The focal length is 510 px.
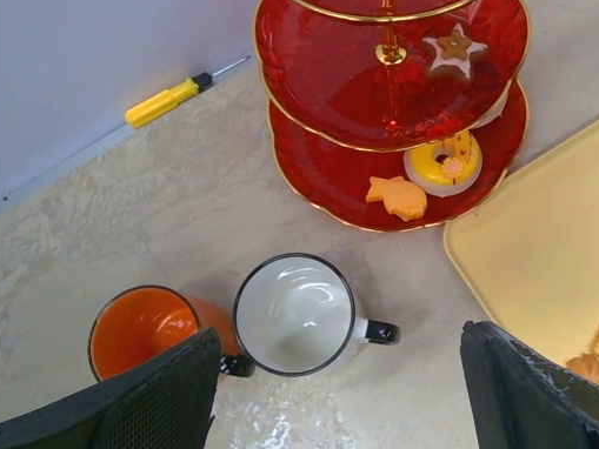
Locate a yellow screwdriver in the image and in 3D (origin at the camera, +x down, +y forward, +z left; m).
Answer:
[170, 100], at (-0.128, 0.555, 0.131)

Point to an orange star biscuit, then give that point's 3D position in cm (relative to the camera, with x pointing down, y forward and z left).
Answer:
[399, 195], at (-2.6, 44.4, -9.0)

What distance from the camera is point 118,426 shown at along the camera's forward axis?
0.293 feet

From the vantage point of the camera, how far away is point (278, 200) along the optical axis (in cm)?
49.5

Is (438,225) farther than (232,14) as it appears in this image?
No

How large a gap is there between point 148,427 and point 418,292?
0.364 metres

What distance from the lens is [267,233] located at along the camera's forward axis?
19.22 inches

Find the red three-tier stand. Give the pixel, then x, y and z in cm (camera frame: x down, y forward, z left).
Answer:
(340, 91), at (-9.6, 37.0, -3.1)

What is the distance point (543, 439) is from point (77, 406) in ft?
0.261

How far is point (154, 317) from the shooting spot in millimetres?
459

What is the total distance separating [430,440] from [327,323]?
131mm

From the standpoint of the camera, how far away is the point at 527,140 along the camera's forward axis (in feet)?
1.489

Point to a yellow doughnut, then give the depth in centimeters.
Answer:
(443, 163), 43.5 centimeters

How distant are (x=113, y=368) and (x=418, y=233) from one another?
0.902ft

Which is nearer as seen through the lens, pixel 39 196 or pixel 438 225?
pixel 438 225

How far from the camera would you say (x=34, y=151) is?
1.830ft

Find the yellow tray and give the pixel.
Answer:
[576,230]

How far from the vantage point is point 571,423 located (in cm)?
6.7

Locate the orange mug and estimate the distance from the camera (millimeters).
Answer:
(142,328), 451 millimeters

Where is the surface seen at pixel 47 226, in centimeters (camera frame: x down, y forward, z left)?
(0.3, 54.5, 24.8)

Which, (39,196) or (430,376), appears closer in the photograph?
(430,376)

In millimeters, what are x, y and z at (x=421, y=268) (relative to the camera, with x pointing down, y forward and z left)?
(40, 444, -110)

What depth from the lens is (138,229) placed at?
20.50 inches
